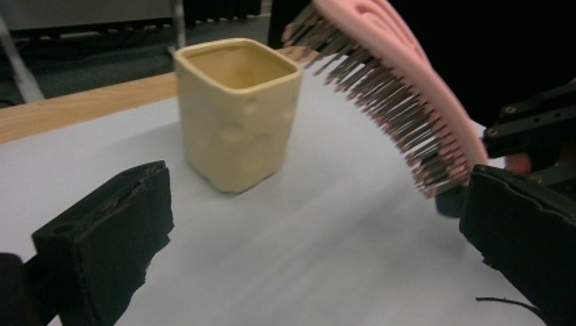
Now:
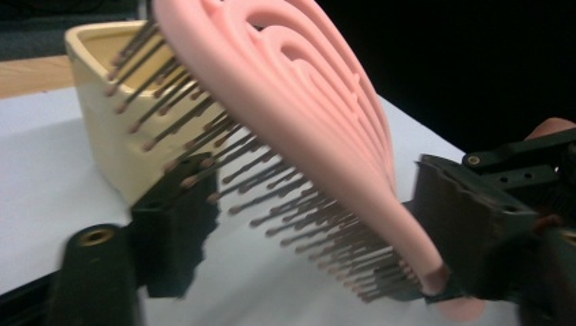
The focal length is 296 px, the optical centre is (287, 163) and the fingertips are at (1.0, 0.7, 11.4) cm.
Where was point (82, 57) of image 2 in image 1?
[191, 70]
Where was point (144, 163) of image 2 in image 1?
[237, 150]
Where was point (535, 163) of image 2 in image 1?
[563, 106]
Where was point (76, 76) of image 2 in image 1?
[180, 87]
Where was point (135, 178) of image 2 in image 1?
[226, 164]
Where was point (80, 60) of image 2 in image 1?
[189, 73]
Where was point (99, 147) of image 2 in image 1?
[194, 143]
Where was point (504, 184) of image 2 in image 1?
[537, 123]
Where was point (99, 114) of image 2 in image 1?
[198, 115]
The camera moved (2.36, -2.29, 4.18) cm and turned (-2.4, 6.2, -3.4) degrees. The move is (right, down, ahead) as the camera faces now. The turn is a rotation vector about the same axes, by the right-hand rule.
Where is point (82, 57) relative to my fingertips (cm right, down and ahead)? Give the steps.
Match in image 1: (191, 70)
Lens distortion: small
Without the rotation = (191, 70) rotated by (2.4, -6.2, 3.4) degrees = (159, 45)
Parallax in x = 159 − 82 = 77 px
Pixels from centre = 159 − 287 = -128 px
Depth = (focal length × move right − pixels from centre × move ahead) / parallax = (296 × 2.36 − (-128) × 4.18) / 77 = (698.56 − (-535.04)) / 77 = 1233.6 / 77 = 16.0 cm
Right of the camera ≈ -11.3 cm
Down from the camera ≈ -5.8 cm
Offset = (right, down, depth) − fingertips = (-11.3, -5.8, 16.0) − (1.0, 0.7, 11.4) = (-12.3, -6.5, 4.6) cm
Would closing now pinch that exact spot? no
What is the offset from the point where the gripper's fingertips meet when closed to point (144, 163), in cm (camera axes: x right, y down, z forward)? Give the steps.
Match in image 1: (237, 150)
Lens distortion: small
Without the rotation = (237, 150) rotated by (2.4, -6.2, 3.4) degrees = (204, 133)
Parallax in x = 204 − 144 = 60 px
Pixels from centre = 204 − 287 = -83 px
Depth = (focal length × move right − pixels from centre × move ahead) / parallax = (296 × 2.36 − (-83) × 4.18) / 60 = (698.56 − (-346.94)) / 60 = 1045.5 / 60 = 17.4 cm
Right of the camera = (x − centre x) × depth / focal length = (144 − 287) × 17.4 / 296 = -8.4 cm
Down from the camera = (y − centre y) × depth / focal length = (163 − 163) × 17.4 / 296 = 0.0 cm
Offset = (right, down, depth) − fingertips = (-8.4, 0.0, 17.4) − (1.0, 0.7, 11.4) = (-9.4, -0.7, 6.0) cm
Would closing now pinch that exact spot? no
